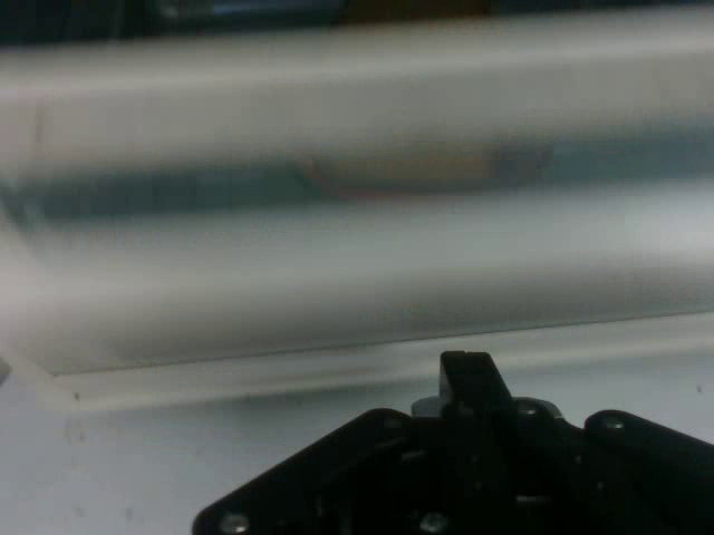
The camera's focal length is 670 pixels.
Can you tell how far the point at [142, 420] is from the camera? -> approx. 38 centimetres
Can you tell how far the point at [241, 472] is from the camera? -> approx. 36 centimetres
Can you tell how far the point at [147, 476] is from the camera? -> approx. 36 centimetres
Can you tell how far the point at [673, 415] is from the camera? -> approx. 37 centimetres
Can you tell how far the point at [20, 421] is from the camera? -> approx. 38 centimetres
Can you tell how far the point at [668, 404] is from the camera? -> approx. 37 centimetres
